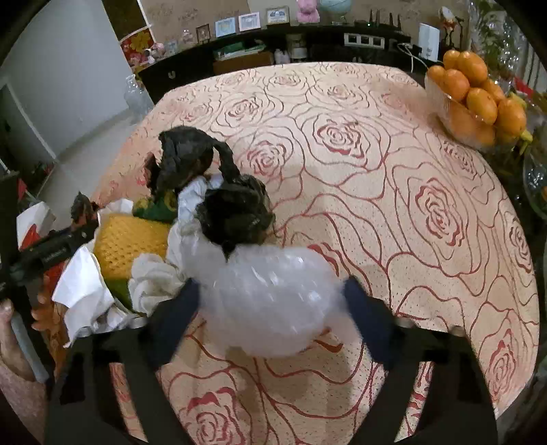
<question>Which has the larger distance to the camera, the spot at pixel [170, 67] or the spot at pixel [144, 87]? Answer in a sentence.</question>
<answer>In terms of distance to the camera, between the spot at pixel [170, 67] and the spot at pixel [144, 87] the larger belongs to the spot at pixel [144, 87].</answer>
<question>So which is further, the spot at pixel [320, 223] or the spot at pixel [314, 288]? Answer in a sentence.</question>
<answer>When the spot at pixel [320, 223] and the spot at pixel [314, 288] are compared by camera distance, the farther is the spot at pixel [320, 223].</answer>
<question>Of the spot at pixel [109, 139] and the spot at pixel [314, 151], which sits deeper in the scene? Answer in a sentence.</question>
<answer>Of the spot at pixel [109, 139] and the spot at pixel [314, 151], the camera is farther from the spot at pixel [109, 139].</answer>
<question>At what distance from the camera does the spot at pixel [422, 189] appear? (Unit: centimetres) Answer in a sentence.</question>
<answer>From the viewpoint of this photo, the spot at pixel [422, 189] is 17.4 centimetres away.</answer>
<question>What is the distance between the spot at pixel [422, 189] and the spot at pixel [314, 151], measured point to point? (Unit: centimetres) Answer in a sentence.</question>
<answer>The distance of the spot at pixel [422, 189] from the spot at pixel [314, 151] is about 12.6 centimetres.</answer>
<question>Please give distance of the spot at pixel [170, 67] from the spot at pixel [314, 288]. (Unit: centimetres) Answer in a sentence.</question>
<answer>The estimated distance from the spot at pixel [314, 288] to the spot at pixel [170, 67] is 146.9 centimetres.</answer>
